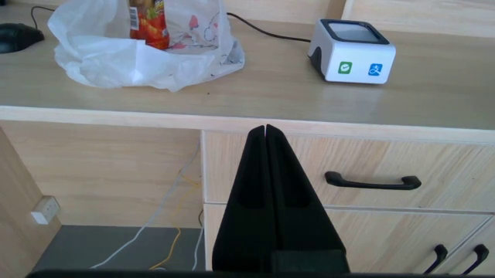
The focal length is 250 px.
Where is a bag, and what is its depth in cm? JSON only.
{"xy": [147, 57], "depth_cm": 24.1}
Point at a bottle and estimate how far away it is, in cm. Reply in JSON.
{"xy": [147, 18], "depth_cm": 38.9}
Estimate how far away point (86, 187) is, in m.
1.005
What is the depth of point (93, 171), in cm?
95.3
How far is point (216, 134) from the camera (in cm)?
30.8
